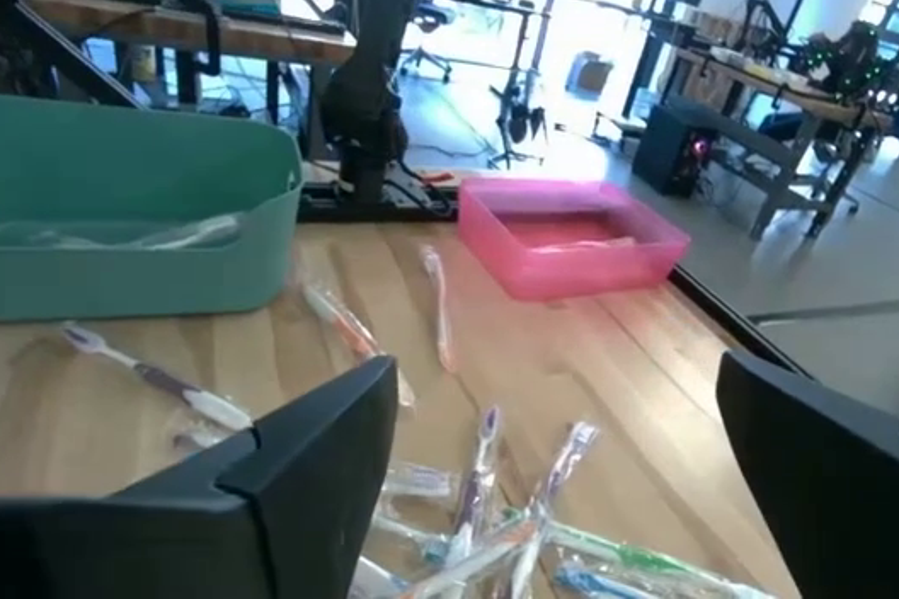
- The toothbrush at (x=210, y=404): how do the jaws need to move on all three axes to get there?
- 228 mm to the left, 156 mm down, 237 mm forward
